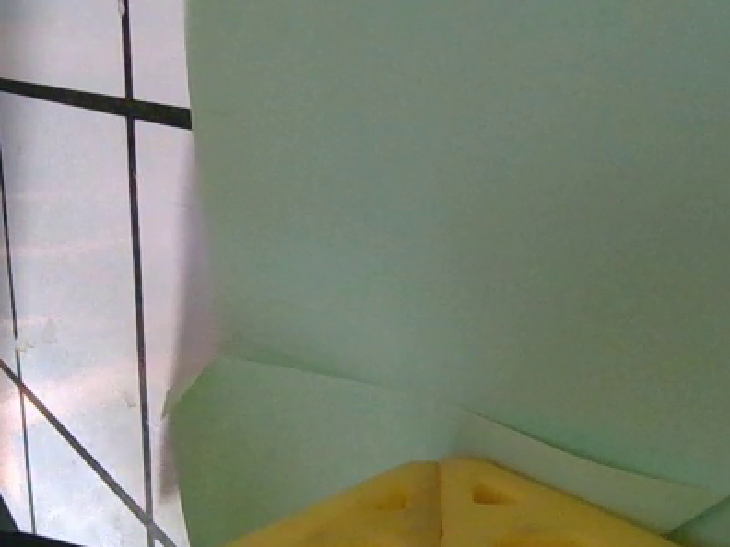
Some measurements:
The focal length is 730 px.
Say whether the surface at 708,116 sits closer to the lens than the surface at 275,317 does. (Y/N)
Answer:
Y
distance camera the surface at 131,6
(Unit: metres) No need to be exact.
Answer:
0.15 m
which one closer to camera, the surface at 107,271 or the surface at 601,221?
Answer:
the surface at 601,221
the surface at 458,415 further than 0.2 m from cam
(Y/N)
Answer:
N
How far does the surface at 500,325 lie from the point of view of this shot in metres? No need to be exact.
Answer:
0.09 m
